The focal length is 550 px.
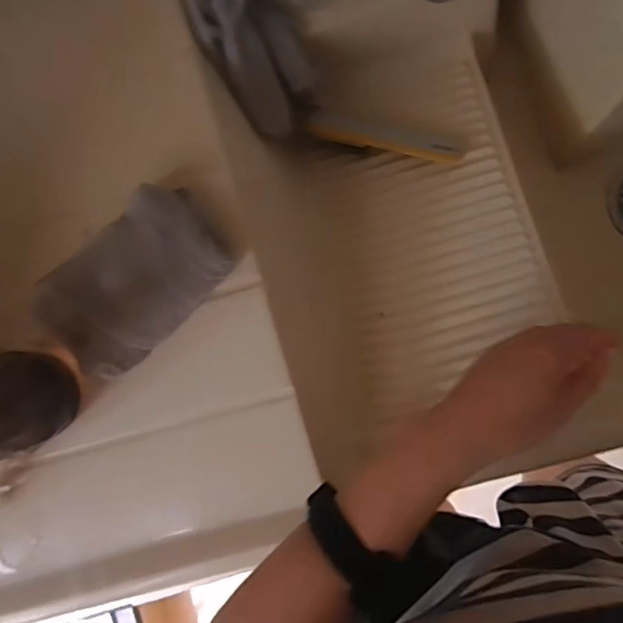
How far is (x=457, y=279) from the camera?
528 mm

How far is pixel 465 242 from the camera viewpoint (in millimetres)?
533

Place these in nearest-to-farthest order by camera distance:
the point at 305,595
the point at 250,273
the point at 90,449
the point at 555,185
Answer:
1. the point at 305,595
2. the point at 250,273
3. the point at 90,449
4. the point at 555,185

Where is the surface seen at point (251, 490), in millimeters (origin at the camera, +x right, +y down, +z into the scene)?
(-49, 150, 474)

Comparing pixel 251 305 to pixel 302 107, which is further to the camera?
pixel 302 107

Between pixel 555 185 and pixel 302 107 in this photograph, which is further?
pixel 555 185

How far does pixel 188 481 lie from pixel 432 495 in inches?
9.45

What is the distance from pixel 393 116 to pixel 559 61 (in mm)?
212

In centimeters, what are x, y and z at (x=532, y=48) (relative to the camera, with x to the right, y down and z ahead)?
(26.4, -31.4, 61.8)

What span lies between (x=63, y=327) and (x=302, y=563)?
0.916ft

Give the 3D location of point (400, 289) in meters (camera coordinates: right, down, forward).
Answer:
(0.089, -0.022, 0.536)

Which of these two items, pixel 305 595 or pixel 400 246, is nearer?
pixel 305 595

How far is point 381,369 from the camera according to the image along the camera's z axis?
522mm

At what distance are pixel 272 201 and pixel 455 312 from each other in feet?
0.68

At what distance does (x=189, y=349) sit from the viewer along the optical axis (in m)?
0.48

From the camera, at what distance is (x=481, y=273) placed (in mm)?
522

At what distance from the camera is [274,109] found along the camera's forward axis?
522mm

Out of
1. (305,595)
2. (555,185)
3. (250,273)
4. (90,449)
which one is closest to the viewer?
(305,595)

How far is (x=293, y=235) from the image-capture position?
1.755ft

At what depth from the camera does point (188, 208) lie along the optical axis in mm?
462

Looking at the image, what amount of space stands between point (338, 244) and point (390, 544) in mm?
296

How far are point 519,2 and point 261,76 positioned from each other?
1.106 ft

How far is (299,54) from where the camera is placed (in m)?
0.52
